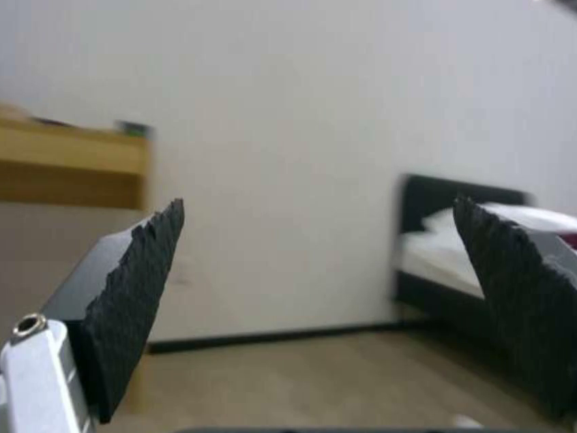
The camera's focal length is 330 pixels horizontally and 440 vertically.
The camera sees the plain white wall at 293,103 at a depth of one hundred ninety-two centimetres.
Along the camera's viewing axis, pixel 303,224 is one hundred ninety-nine centimetres out.
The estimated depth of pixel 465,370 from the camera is one hundred seventy-nine centimetres.
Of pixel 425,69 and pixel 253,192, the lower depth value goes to pixel 253,192.
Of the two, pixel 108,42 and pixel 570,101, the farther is pixel 570,101.
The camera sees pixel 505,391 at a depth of one hundred sixty centimetres.
